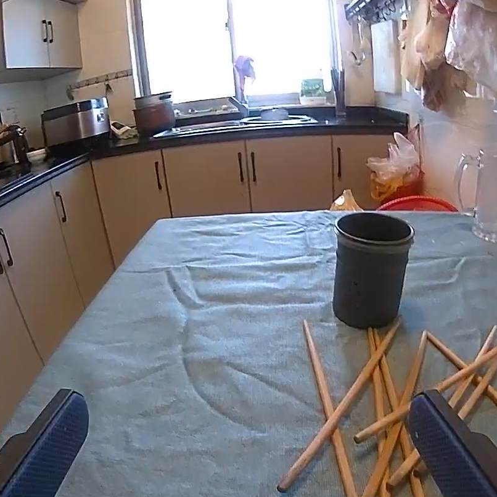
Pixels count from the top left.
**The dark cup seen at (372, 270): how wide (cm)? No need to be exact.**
Best guess: 7 centimeters.

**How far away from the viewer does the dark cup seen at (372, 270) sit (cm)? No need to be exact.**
The camera is 34 centimeters from the dark cup seen at (372, 270).

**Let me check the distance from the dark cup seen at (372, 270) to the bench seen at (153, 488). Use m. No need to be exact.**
Around 0.26 meters, point to point.

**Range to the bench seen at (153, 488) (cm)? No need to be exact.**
Somewhere near 23 centimeters.

